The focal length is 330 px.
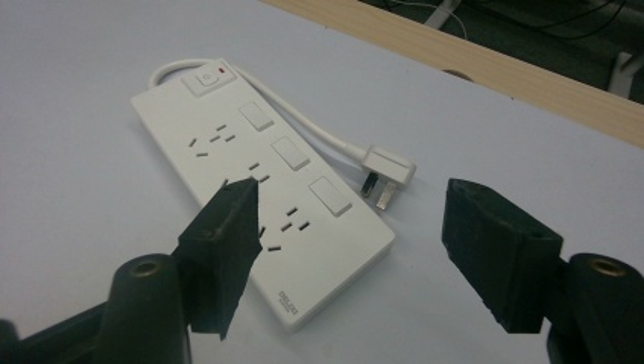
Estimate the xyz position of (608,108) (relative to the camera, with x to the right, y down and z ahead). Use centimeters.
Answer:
(28.5, -7.3, 32.6)

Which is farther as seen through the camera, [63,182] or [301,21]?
[301,21]

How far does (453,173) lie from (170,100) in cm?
23.1

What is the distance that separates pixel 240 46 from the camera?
334 millimetres

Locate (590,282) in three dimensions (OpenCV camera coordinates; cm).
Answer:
(4.9, 1.9, 6.0)

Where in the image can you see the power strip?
[258,182]

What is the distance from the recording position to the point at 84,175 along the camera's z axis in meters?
0.249

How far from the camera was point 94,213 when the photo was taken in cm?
23.3

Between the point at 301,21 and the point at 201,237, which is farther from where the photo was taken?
the point at 301,21

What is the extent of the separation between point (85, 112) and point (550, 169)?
0.391m

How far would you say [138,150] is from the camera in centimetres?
26.3

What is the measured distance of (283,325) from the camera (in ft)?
0.655

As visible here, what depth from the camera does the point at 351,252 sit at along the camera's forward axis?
199 millimetres

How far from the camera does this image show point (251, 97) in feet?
0.865

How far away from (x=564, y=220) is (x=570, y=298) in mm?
226

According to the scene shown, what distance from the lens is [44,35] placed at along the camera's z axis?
0.331 metres

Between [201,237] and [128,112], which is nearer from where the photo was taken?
[201,237]

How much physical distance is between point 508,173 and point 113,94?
34.4 centimetres

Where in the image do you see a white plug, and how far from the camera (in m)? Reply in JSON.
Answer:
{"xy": [388, 172], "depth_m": 0.222}
